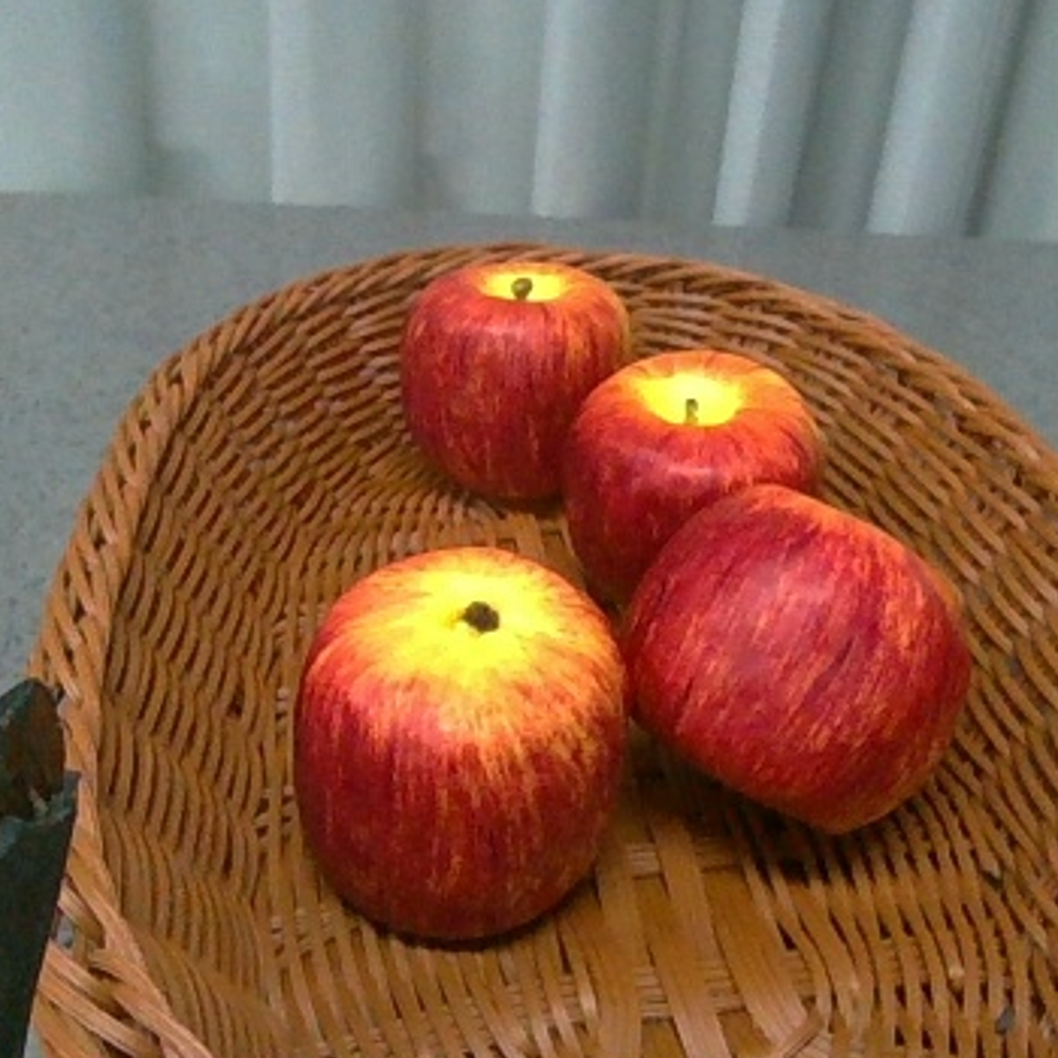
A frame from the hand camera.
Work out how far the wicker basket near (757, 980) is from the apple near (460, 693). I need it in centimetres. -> Approx. 8.5cm
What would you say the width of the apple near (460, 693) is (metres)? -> Approx. 0.063m
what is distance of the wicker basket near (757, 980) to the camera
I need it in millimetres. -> Approx. 235mm
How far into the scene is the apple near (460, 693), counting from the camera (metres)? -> Approx. 0.220m
